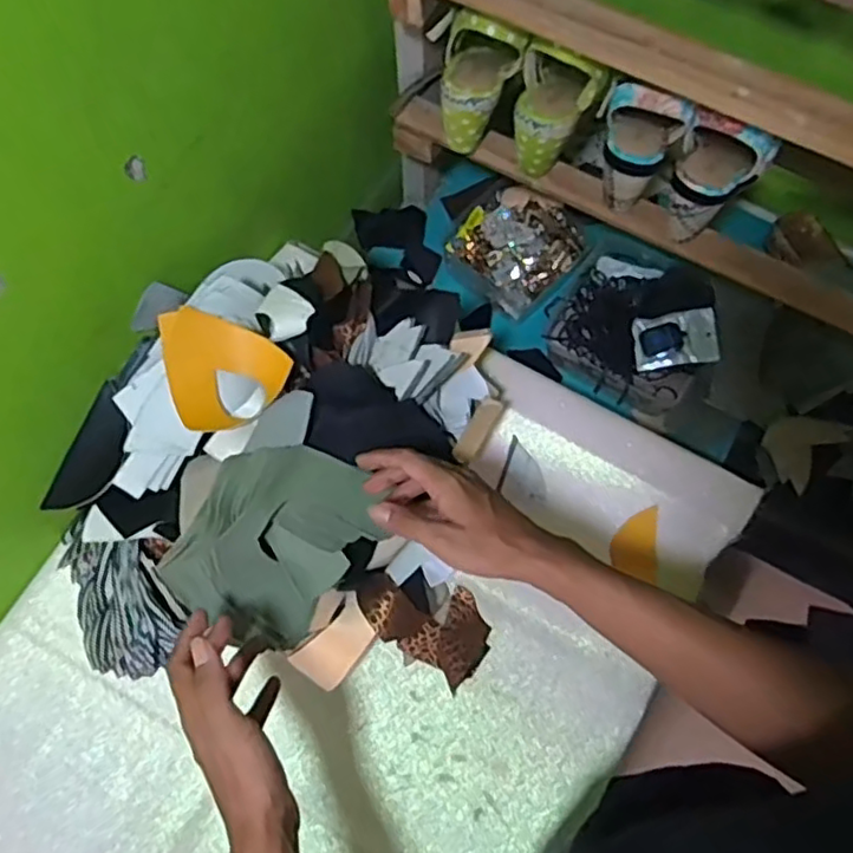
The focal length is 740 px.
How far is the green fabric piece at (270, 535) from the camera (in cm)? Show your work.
Edges: (318, 450), (210, 622)
Physical size: about 17.6 cm
Size in the image = sqrt((318 - 210)^2 + (622 - 450)^2) = 203 px
Depth = focal length * physical size / size in the image = 740 * 17.6 / 203 = 64.2 cm
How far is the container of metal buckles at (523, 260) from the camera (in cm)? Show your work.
Edges: (568, 212), (487, 294)
Physical size: about 15.9 cm
Size in the image = sqrt((568 - 487)^2 + (294 - 212)^2) = 115 px
Depth = focal length * physical size / size in the image = 740 * 15.9 / 115 = 102.3 cm
